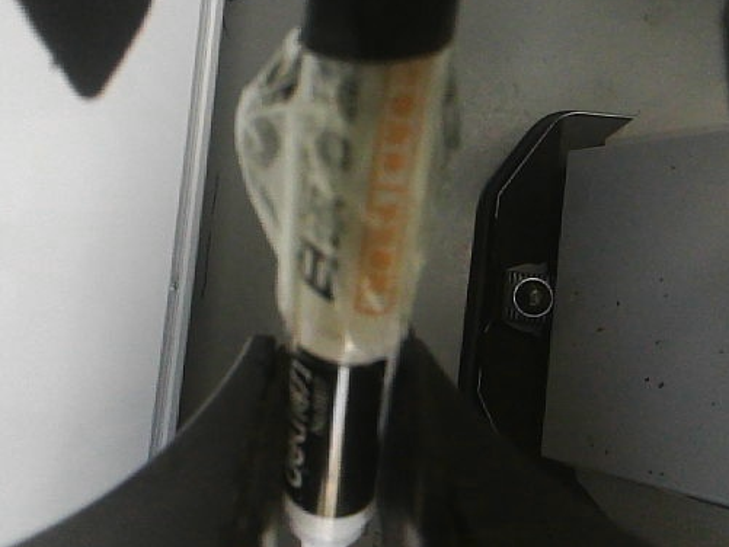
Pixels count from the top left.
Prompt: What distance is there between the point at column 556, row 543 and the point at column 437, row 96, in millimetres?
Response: 48 mm

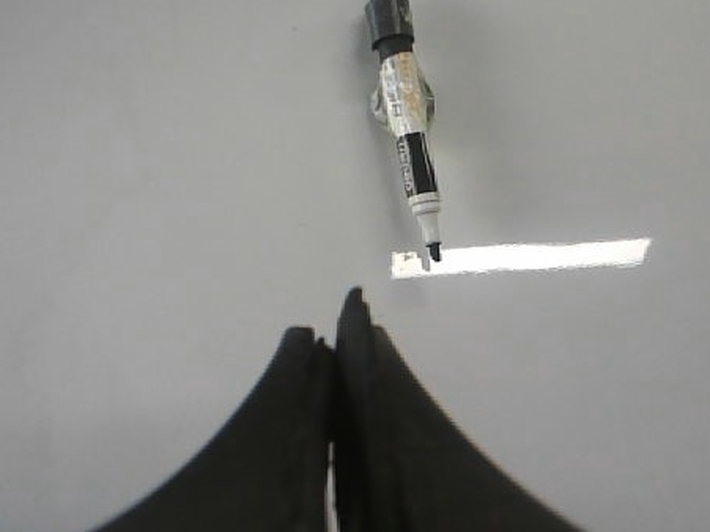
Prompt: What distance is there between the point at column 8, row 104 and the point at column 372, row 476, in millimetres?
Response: 344 mm

